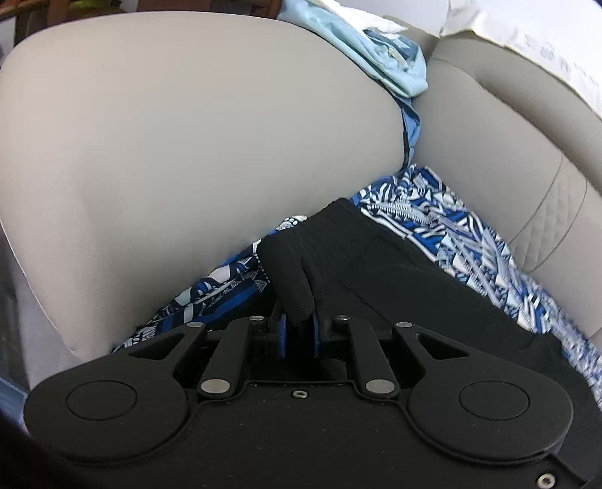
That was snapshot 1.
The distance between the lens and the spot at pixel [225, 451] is 3.9 cm.
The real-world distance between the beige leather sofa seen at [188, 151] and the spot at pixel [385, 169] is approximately 31.1 cm.
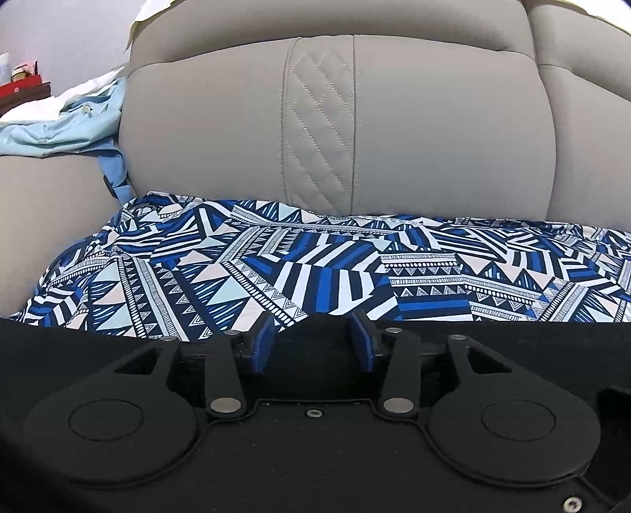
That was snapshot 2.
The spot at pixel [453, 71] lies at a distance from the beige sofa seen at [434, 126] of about 8.6 cm.
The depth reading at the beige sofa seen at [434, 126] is 30.1 cm.
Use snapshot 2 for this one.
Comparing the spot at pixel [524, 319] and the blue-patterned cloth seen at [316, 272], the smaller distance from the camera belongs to the spot at pixel [524, 319].
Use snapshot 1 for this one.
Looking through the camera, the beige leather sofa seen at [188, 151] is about 17.8 cm away.
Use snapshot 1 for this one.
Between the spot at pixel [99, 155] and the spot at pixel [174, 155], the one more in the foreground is the spot at pixel [99, 155].
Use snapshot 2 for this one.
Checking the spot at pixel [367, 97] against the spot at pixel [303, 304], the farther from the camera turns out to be the spot at pixel [367, 97].
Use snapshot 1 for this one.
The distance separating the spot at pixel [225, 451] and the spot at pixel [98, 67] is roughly 23.0 cm.
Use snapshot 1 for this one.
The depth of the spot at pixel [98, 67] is 13.5 cm.
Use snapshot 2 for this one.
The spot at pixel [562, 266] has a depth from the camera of 20.5 cm.
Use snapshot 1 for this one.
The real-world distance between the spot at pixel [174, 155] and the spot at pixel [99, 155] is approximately 5.2 cm.
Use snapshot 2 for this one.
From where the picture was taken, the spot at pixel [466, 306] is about 17.3 cm away.
